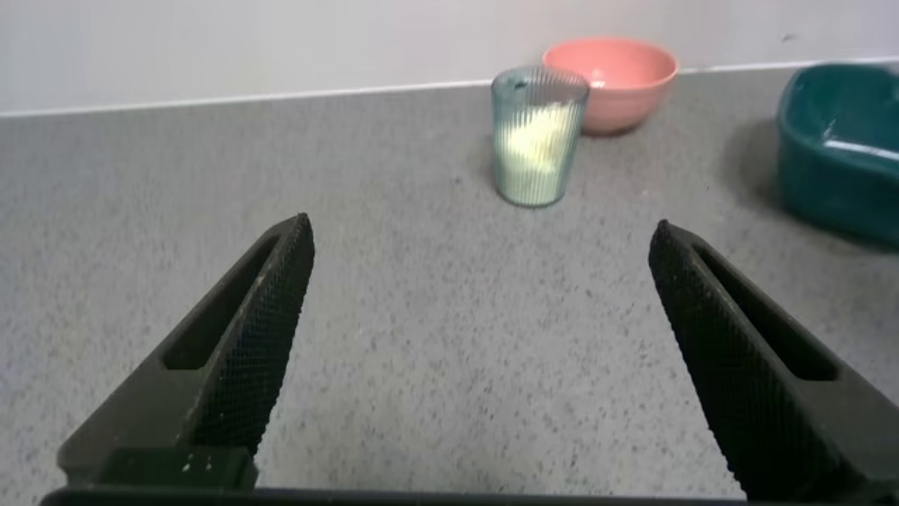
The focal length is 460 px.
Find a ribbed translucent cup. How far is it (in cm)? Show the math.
Position in the image: (541, 93)
Edge pixels: (540, 66), (540, 205)
Apparent size = 205 − 66 = 139 px
Actual size ≈ 13.0 cm
Depth = focal length × actual size ÷ apparent size = 460 × 13.0 ÷ 139 = 43.0 cm
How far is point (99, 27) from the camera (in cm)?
59.2
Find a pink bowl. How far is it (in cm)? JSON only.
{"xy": [628, 69], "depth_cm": 55.0}
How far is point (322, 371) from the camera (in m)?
0.322
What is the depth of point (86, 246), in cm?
43.5
